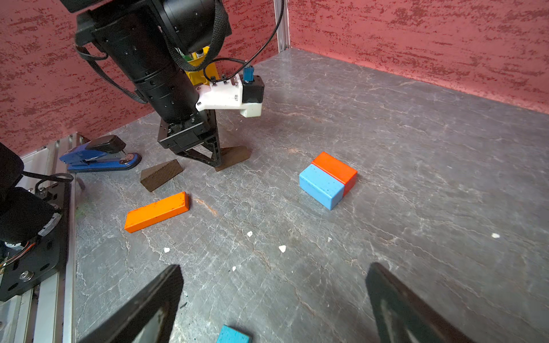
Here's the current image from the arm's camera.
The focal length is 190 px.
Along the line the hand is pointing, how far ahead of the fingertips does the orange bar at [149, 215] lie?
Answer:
Still 16.5 centimetres.
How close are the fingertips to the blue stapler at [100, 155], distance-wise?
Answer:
44.0 centimetres in a straight line.
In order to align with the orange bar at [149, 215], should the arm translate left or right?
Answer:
Going by the photo, left.
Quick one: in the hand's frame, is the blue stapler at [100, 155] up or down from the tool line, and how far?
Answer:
You'd move 5.9 centimetres down.
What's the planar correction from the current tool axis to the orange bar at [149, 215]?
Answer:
Shift 18.4 centimetres left and 10.0 centimetres down.
